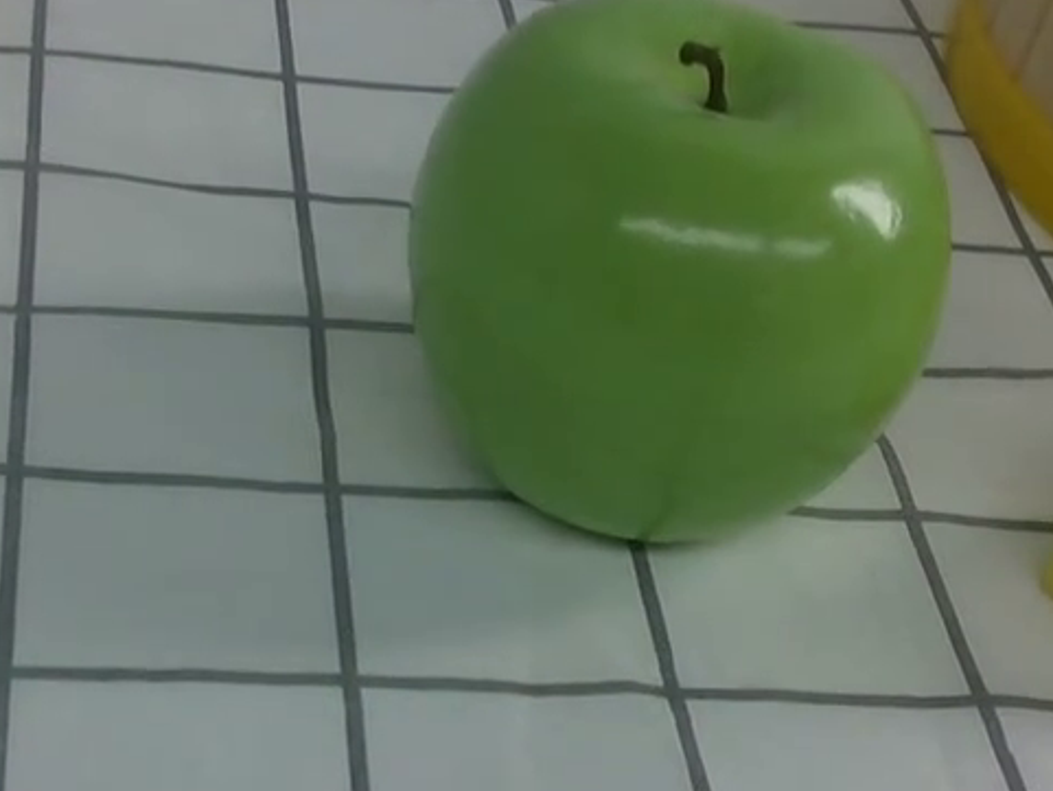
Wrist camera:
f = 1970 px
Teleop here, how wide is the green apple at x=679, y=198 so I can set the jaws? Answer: Approximately 0.076 meters
